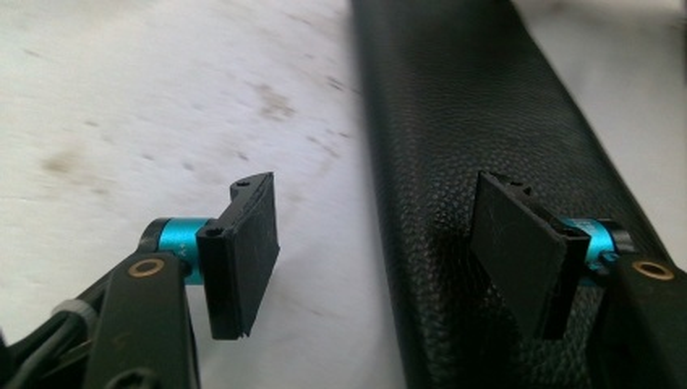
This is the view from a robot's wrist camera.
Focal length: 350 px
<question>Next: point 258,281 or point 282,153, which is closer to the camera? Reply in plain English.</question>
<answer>Between point 258,281 and point 282,153, the one more in the foreground is point 258,281.</answer>
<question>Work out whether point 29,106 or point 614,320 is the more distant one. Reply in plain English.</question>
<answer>Of the pair point 29,106 and point 614,320, the one farther out is point 29,106.</answer>
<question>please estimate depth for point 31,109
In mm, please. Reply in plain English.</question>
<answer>Along the camera's viewing axis, point 31,109 is 125 mm out.</answer>
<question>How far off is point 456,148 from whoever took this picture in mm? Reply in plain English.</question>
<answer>The distance between the lens and point 456,148 is 126 mm.</answer>
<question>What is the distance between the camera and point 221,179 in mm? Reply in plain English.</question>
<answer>The camera is separated from point 221,179 by 123 mm.</answer>
